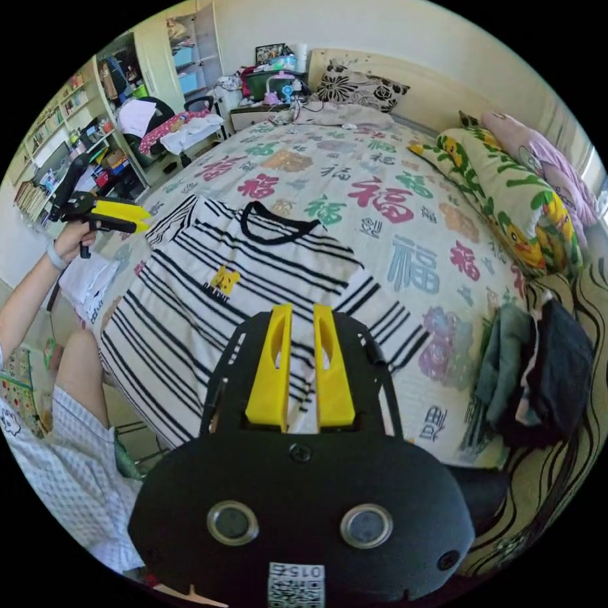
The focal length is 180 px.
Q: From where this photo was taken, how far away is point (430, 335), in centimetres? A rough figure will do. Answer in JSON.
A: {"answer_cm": 31}
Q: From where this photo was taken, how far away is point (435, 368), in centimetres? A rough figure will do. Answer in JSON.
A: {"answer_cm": 29}
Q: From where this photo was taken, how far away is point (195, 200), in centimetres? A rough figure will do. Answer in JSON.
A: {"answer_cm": 48}
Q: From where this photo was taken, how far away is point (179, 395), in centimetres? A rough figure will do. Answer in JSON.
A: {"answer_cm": 27}
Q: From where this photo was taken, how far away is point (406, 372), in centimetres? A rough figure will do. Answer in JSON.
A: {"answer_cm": 29}
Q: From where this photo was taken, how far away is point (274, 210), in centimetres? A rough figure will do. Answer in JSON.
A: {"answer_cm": 44}
